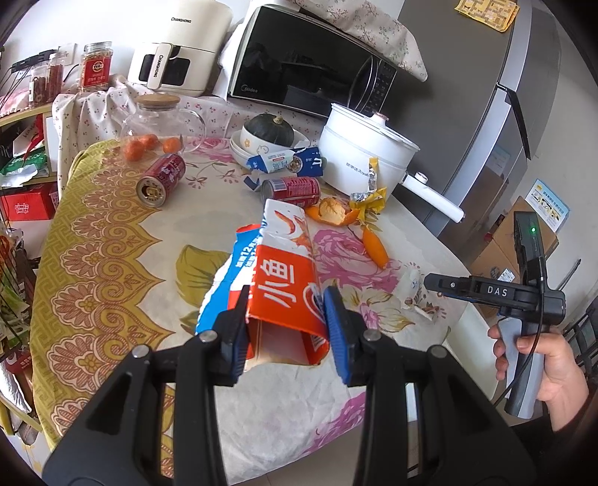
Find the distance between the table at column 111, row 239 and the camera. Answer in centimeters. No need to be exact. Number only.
21

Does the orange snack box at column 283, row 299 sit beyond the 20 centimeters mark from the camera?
no

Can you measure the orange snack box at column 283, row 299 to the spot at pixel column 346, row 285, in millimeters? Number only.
211

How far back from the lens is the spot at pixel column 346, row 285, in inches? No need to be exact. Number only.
11

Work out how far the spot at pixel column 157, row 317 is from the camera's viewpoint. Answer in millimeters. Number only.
176

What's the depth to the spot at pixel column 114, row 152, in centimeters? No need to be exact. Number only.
34

